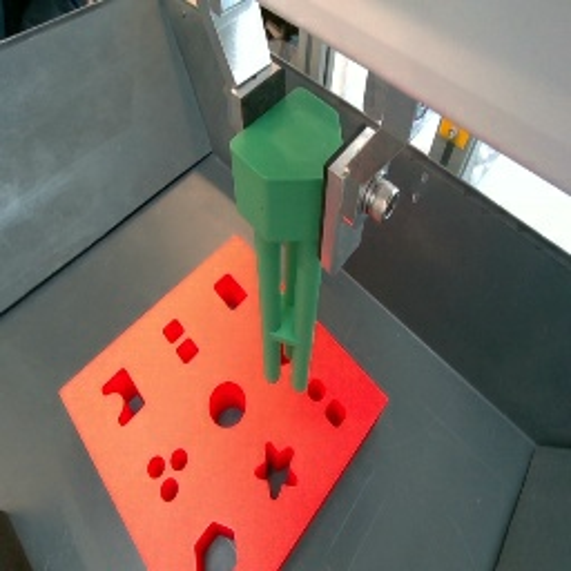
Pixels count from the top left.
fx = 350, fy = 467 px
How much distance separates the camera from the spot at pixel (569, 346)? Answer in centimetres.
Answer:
Its depth is about 30.7 centimetres.
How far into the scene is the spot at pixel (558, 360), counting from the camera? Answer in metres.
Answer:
0.320 metres.
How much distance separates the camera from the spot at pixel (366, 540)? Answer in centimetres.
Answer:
The camera is 33.1 centimetres from the spot at pixel (366, 540).
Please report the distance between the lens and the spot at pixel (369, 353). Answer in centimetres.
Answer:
42.2 centimetres from the camera.
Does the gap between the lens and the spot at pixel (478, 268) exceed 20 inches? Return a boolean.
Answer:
False
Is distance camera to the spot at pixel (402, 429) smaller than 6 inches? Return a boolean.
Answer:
False
